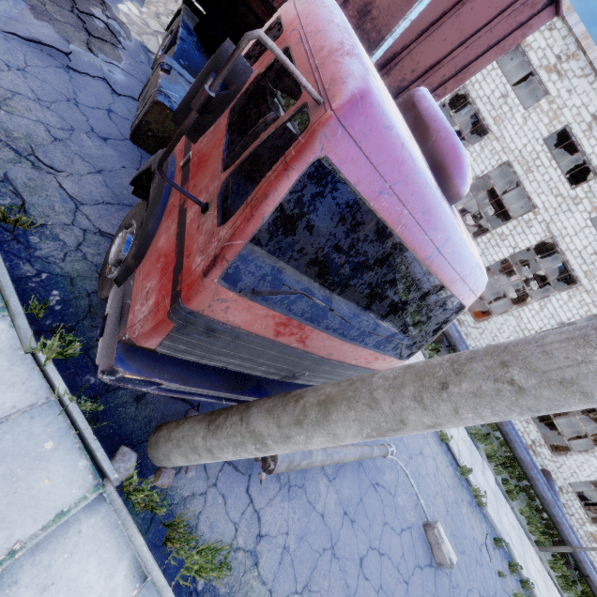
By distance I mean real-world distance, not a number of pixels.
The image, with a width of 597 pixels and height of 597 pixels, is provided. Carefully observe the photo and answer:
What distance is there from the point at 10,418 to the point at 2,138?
341cm

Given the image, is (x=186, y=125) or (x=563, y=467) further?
(x=563, y=467)

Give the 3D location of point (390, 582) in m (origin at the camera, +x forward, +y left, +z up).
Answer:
(5.42, -1.66, -5.14)

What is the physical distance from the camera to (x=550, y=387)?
1509mm

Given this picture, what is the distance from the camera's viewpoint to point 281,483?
458 centimetres

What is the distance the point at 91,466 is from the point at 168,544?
1123mm

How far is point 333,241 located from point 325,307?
2.03 m

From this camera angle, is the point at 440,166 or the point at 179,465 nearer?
the point at 440,166

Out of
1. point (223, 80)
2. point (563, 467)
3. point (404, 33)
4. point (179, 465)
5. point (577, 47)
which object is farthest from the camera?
point (563, 467)

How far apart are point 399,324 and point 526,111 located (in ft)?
57.1

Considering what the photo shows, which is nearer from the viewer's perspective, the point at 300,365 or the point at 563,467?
the point at 300,365

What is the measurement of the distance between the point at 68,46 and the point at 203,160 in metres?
5.07

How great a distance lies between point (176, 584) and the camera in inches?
121

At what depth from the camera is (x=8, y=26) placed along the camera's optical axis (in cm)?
449

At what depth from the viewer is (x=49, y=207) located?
12.4 ft

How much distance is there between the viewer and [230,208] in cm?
246

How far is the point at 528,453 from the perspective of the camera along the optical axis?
49.8 feet

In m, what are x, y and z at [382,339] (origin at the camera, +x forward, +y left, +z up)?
(3.16, -0.88, -0.43)

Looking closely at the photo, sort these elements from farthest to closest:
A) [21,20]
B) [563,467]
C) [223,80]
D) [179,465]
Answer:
[563,467], [21,20], [179,465], [223,80]

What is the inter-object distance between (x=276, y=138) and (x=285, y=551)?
5134 millimetres

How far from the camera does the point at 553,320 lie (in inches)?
636

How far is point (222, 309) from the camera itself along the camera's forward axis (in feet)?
6.33

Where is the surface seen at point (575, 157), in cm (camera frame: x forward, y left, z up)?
(1987, -1827, 930)
